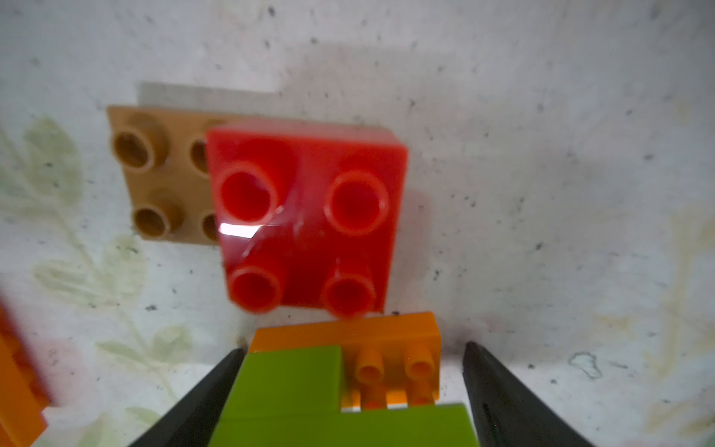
Are my jaws positioned on the left of the brown plate at [154, 174]?
No
When the brown plate at [154, 174] is moved to the green brick at [286, 380], does it go right or left in the photo?
right
To get to the brown plate at [154, 174], does the green brick at [286, 380] need to travel up or down in the frame?
up
Where the brown plate at [154, 174] is the reference, is the orange brick at [386, 332] right or left of it in the photo?
right
To head to the orange brick at [386, 332], should the brown plate at [154, 174] move down or up in the image?
down
